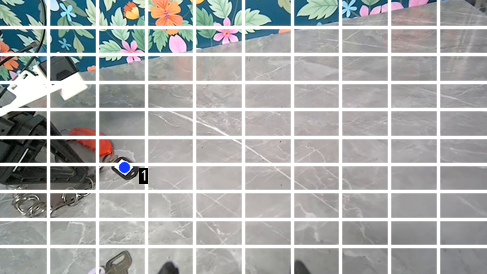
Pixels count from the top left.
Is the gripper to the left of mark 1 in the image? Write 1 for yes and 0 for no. 0
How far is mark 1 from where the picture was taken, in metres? 0.343
